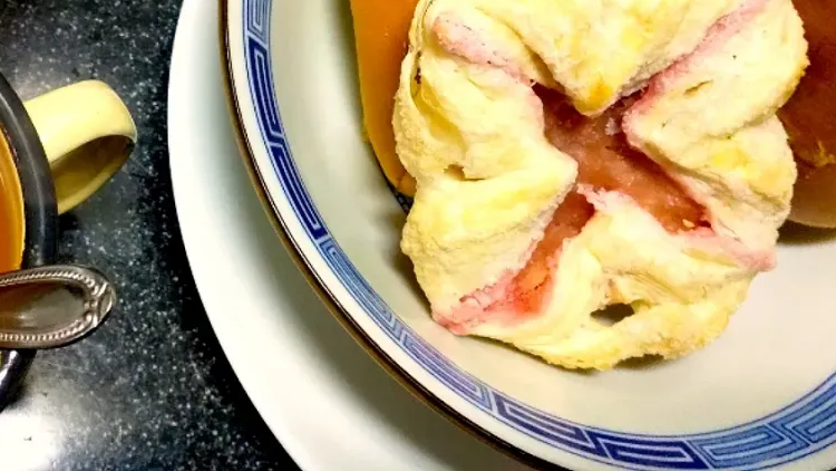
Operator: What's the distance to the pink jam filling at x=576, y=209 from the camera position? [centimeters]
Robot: ~35.3 centimeters
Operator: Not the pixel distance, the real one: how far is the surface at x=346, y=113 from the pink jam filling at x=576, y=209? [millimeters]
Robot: ~66 millimeters
